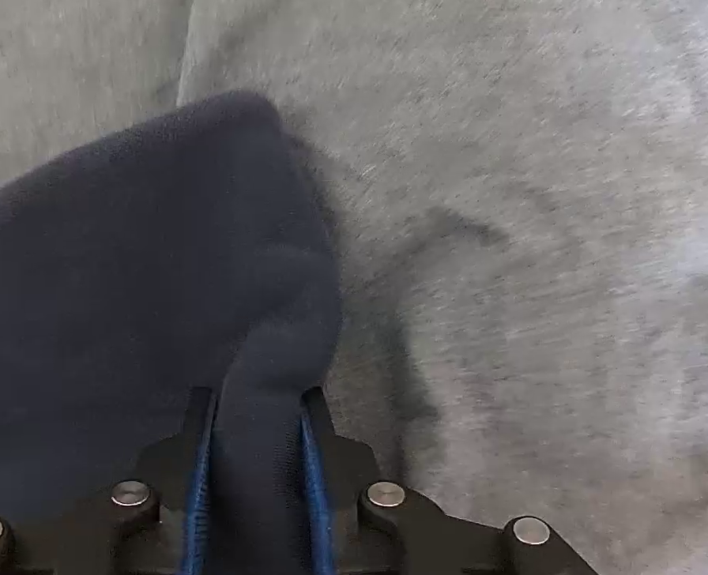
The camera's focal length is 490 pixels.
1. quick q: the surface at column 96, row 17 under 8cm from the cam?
No.
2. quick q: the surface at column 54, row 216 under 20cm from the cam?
Yes.
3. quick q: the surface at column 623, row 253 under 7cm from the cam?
No.
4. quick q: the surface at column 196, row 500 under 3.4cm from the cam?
No.
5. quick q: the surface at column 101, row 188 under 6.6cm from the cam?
No.
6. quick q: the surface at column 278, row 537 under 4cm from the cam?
No.
